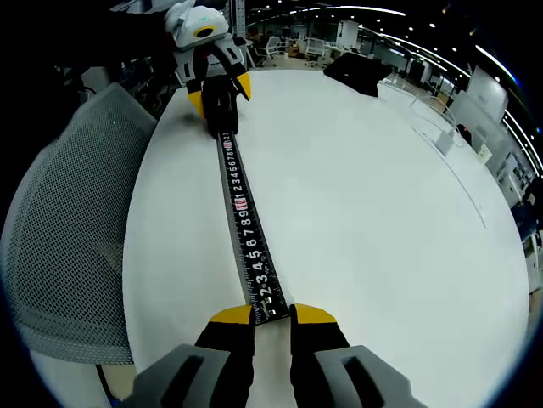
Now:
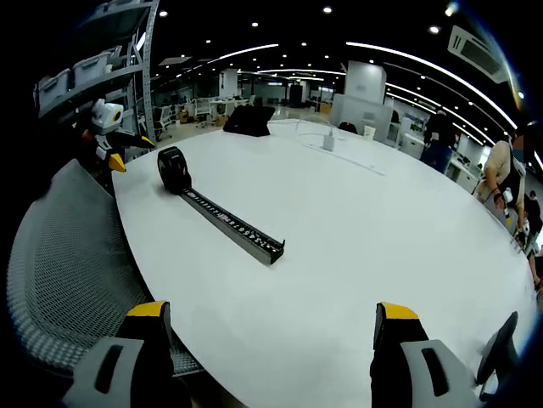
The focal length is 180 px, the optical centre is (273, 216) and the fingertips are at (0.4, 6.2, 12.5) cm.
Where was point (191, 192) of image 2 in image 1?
[230, 141]
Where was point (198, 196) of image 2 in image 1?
[233, 150]
